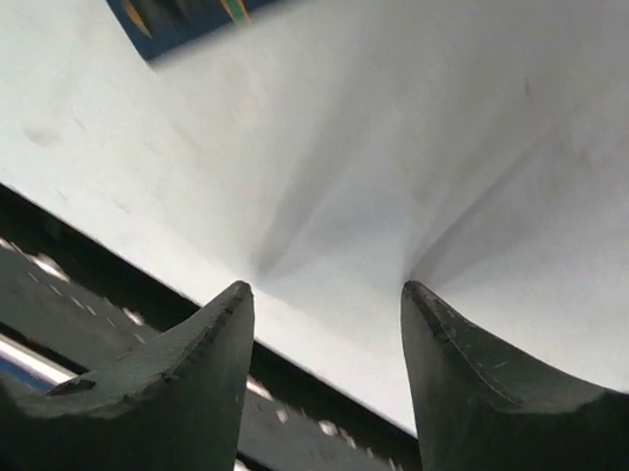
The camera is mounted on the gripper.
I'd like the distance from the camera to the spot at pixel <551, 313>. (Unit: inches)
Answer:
Around 6 in.
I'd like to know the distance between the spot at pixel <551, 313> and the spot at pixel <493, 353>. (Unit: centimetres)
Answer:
The distance is about 7 cm.
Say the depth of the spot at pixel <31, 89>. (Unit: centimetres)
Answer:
Maybe 13 cm.
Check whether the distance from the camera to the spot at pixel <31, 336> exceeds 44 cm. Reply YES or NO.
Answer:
NO
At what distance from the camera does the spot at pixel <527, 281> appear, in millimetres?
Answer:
It's 142 mm away.
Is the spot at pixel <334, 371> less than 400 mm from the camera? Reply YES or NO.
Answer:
YES
